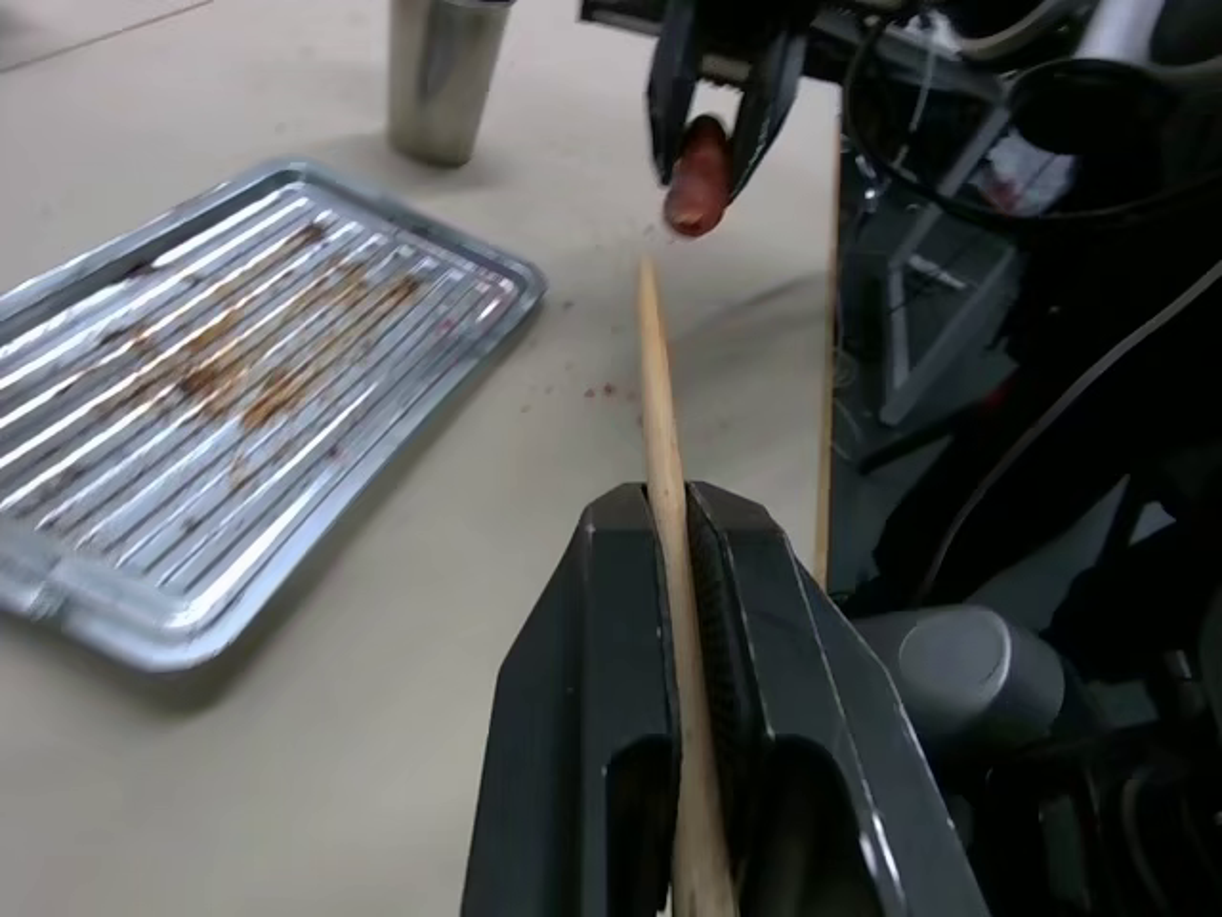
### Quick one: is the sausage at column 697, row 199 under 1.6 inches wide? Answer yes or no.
yes

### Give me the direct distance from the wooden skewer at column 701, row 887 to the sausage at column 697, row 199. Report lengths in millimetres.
Looks like 198 millimetres.

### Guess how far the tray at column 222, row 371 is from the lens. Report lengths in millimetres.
About 257 millimetres from the camera.

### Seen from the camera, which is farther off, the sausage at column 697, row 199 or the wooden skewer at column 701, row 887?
The sausage sits farther back.

